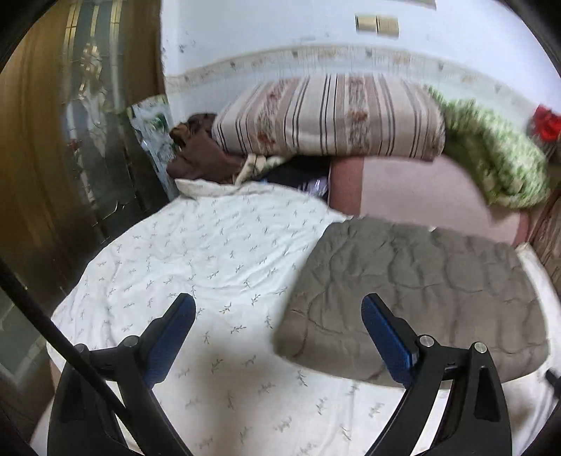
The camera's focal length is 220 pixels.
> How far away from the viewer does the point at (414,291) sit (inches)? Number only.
9.2
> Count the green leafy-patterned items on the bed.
There is one green leafy-patterned item.
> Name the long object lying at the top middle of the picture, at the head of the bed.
a striped bolster
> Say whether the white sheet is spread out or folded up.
spread out
